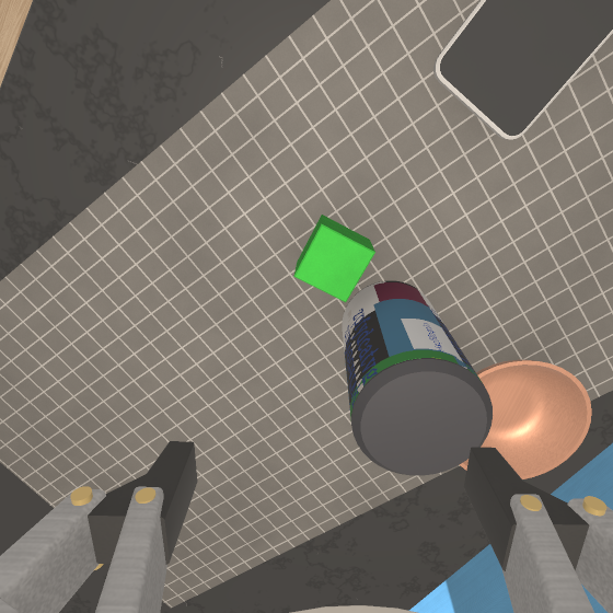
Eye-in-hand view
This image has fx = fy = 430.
In the wrist image, what vertical offset does the block have from the end effector's pointing axis? Measure in mm. A rough figure will do. Leave out the unit. Use signs: + is down. -> -26
Which is nearer the fingertip pads, the bowl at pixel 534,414 or the can? -> can
left/right distance from the fingertips to the block
Measure in mm. A rough figure will do. Leave out the unit. Count left as positive. -> -8
which direction should the robot hand go, and how much, to face pixel 460,556 straight on
Measure in mm. A rough figure will do. Leave out the unit. Count left and down as positive. -> -133, 265
Does pixel 279,444 lie on the left-hand or right-hand side of the gripper? -> left
What side-to-side motion aligns the claw with pixel 509,155? Measure in mm. A rough figure will do. Leave out the unit. Use signs: + is left. -> -119
Along the gripper's own up/down axis, how far is pixel 509,155 from the gripper's pointing line? Measure in mm. A rough figure will do. Leave out the unit. Count down as positive. -> -84
